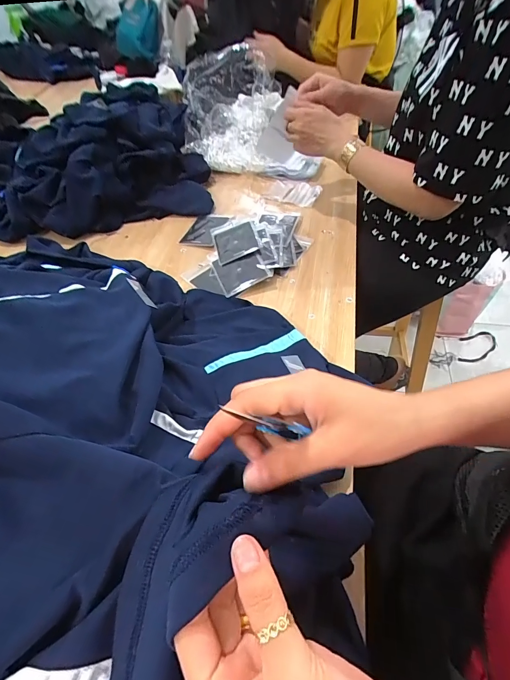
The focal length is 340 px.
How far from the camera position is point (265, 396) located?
0.205m

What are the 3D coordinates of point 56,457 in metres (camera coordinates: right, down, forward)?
(-0.149, 0.088, 0.258)

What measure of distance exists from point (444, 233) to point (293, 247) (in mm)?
266

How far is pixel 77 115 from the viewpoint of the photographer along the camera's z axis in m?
0.768

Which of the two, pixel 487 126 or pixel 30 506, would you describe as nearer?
pixel 30 506

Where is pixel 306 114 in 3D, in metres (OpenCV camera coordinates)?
(0.095, -0.415, 0.632)

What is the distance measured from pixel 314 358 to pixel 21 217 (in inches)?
28.15

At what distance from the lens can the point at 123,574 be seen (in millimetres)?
212

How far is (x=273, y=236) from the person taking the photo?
67.7 centimetres

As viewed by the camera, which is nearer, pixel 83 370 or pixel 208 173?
pixel 83 370

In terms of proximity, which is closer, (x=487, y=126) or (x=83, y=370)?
(x=83, y=370)

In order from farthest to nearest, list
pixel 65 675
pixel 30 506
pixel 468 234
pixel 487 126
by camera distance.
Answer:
1. pixel 468 234
2. pixel 487 126
3. pixel 30 506
4. pixel 65 675

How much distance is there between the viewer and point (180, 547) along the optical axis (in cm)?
17.2

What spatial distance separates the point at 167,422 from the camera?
12.95 inches

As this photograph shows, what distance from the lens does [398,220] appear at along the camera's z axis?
64.0cm

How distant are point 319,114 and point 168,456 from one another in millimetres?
635

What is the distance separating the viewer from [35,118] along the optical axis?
129.2 centimetres

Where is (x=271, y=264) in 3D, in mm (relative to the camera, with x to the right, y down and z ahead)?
(30, -141, 636)

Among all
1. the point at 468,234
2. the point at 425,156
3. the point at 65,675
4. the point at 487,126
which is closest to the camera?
the point at 65,675

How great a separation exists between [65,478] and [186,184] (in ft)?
2.412

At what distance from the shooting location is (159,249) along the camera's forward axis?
72.3 centimetres

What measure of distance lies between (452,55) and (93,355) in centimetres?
59.7

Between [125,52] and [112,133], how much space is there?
0.953 metres
